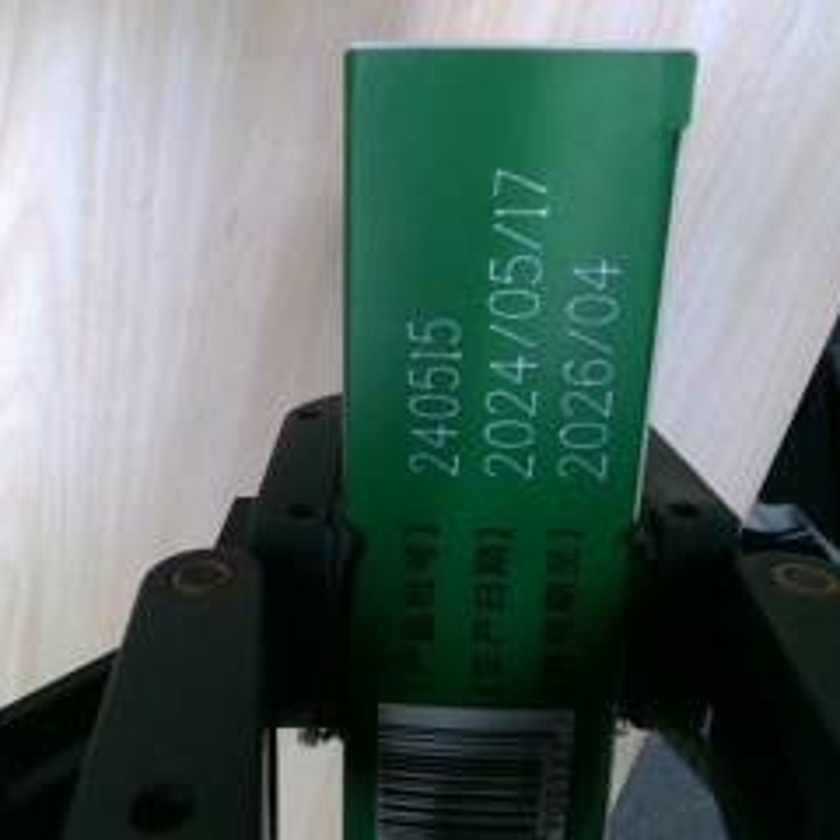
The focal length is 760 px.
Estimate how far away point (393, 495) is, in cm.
7.7
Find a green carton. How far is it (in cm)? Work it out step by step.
Location: (498, 351)
Endpoints: (348, 439), (638, 444)
Apparent span = sqrt((638 - 348)**2 + (444 - 439)**2) = 290 px
Real span ~ 2.9 cm
Depth = focal length * real span / apparent span = 760 * 2.9 / 290 = 7.6 cm
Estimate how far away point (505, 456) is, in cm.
7.5
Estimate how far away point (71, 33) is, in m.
0.210
